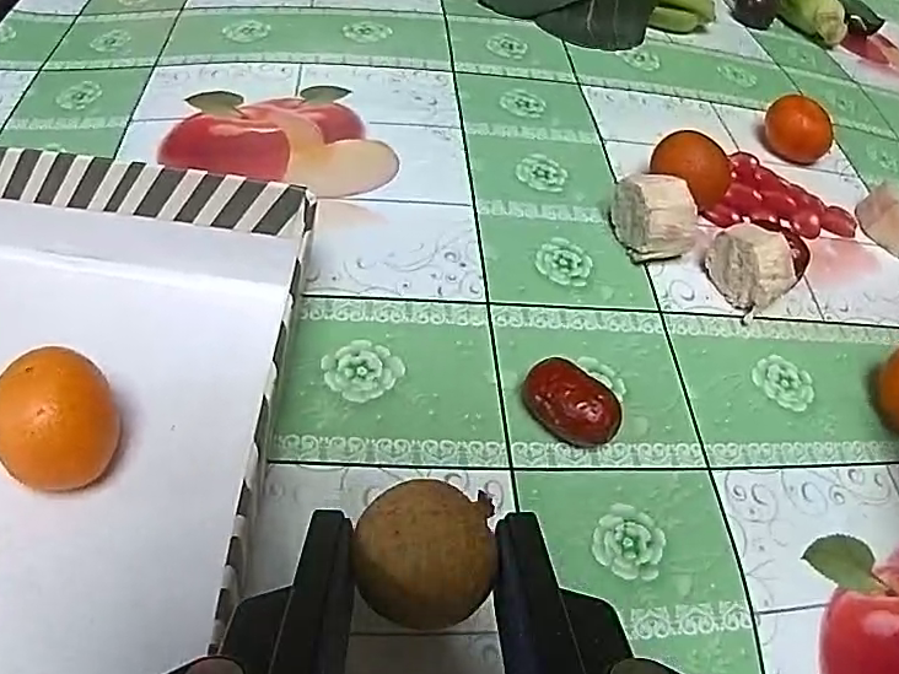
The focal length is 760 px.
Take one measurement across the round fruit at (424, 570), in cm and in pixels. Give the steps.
Actual size ≈ 2.4 cm
Edge pixels: (424, 478), (424, 630)
Size in the image = 630 - 478 = 152 px
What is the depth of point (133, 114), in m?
0.285
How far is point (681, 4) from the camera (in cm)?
36.8
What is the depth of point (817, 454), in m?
0.209
